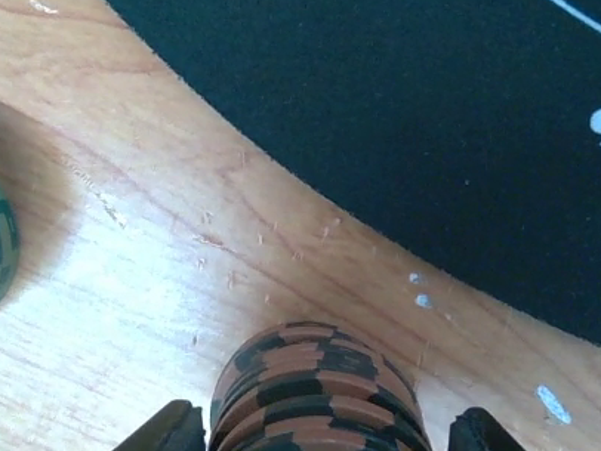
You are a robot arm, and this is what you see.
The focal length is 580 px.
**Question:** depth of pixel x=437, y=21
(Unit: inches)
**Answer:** 4.1 in

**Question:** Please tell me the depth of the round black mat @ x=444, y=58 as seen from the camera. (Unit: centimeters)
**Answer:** 10.4 cm

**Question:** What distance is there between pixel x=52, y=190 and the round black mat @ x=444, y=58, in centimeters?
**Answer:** 8.0 cm

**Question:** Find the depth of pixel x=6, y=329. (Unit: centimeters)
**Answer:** 12.4 cm

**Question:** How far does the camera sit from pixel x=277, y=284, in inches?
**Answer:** 4.6 in

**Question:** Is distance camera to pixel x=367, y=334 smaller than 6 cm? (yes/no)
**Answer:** no

